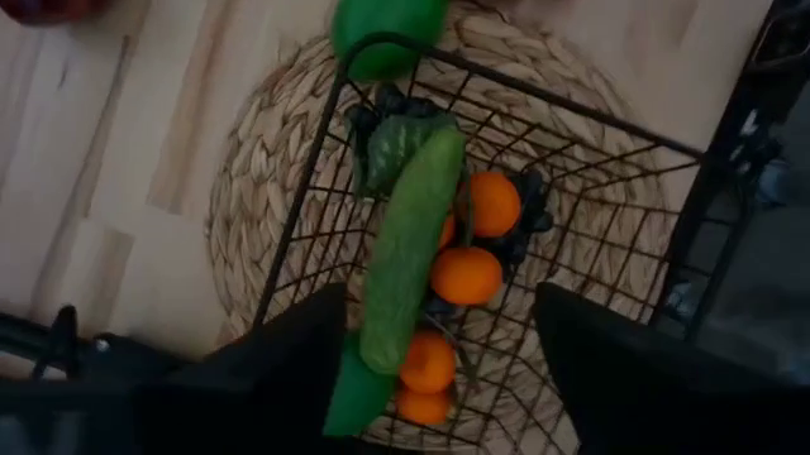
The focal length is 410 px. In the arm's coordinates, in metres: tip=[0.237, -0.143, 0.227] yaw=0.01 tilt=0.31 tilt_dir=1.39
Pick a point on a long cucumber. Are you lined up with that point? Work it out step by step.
Long cucumber: at (408, 247)
Where the gripper would land: (415, 257)
Offset right in the picture ≈ -0.004 m
Offset up in the picture ≈ 0.005 m
Picture right, in the arm's axes = (cos(yaw), sin(yaw)) = (cos(0.01), sin(0.01)) = (1.000, 0.010)
Picture up, in the arm's axes = (-sin(yaw), cos(yaw)) = (-0.010, 1.000)
Move = offset right · picture right + offset up · picture up = -0.004 · (1.000, 0.010) + 0.005 · (-0.010, 1.000) = (-0.004, 0.005) m
Goal = tip + move = (0.237, -0.143) + (-0.004, 0.005) = (0.233, -0.138) m
Length of the move = √((-0.004)² + 0.005²) = 0.006 m
Lined up (within 0.02 m)? 0.006 < 0.02, so yes
